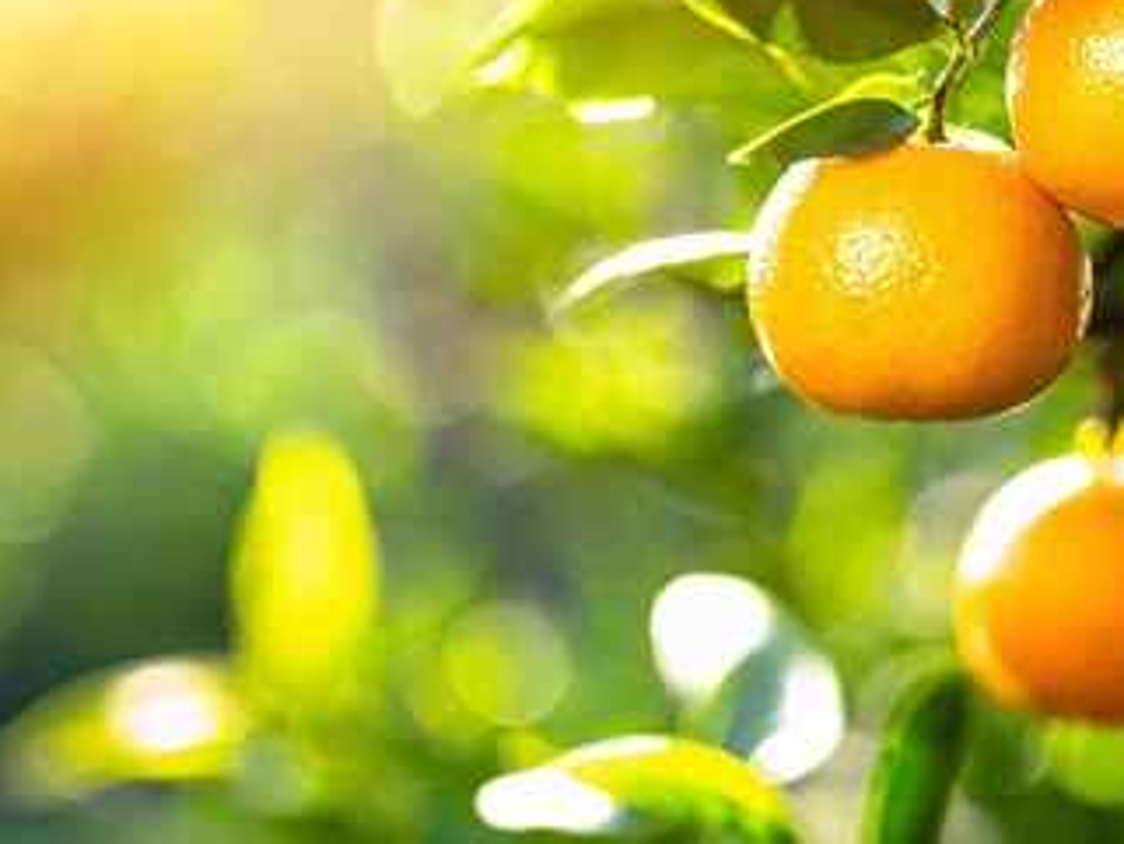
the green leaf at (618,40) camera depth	0.895 m.
